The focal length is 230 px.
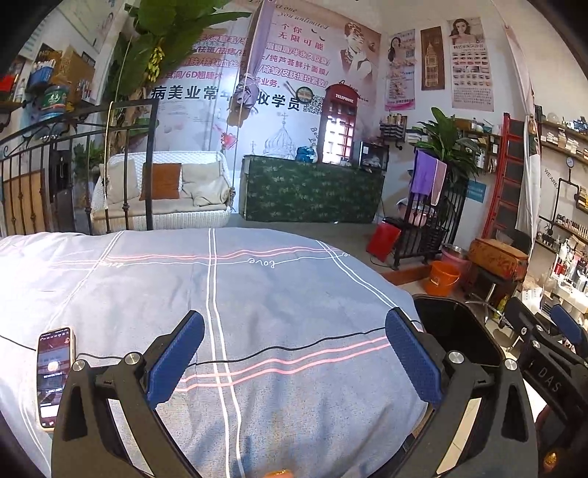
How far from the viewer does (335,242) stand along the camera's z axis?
2.176 m

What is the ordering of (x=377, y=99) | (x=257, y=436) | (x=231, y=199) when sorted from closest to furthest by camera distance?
(x=257, y=436) → (x=231, y=199) → (x=377, y=99)

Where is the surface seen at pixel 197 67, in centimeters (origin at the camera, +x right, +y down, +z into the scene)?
(-115.1, -213.1, 184.5)

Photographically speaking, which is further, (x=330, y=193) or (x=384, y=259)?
(x=330, y=193)

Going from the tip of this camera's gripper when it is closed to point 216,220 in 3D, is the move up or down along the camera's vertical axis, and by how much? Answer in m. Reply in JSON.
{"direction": "up", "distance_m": 0.223}

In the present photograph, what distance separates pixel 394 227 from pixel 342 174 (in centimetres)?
119.2

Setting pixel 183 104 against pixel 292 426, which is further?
pixel 183 104

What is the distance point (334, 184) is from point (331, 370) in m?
2.650

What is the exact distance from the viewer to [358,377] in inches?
8.91

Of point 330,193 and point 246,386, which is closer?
point 246,386

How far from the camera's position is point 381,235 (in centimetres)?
189.2

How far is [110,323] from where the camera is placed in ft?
0.770

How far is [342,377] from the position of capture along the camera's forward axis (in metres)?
0.225

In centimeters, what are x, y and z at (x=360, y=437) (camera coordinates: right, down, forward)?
(6.4, 18.6, 15.6)

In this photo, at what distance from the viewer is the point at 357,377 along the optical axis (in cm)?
22.6

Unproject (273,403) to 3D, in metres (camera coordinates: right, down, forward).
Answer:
(-0.021, 0.156, 0.186)

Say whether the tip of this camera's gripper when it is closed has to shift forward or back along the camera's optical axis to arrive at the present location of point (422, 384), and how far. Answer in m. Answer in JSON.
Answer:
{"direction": "back", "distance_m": 0.068}

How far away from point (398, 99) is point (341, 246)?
237.8 cm

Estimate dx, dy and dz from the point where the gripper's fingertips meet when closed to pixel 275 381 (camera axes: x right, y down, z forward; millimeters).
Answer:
(-21, 109, 82)

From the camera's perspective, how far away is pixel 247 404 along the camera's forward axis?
0.596 feet

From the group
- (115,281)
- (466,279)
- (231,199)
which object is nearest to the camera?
(115,281)

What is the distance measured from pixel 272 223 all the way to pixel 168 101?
1.960 meters

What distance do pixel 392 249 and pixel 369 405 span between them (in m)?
1.788

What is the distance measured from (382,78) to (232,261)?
12.300 feet

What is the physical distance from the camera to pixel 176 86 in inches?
73.26

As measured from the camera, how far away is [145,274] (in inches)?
14.77

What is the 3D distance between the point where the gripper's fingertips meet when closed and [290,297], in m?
0.258
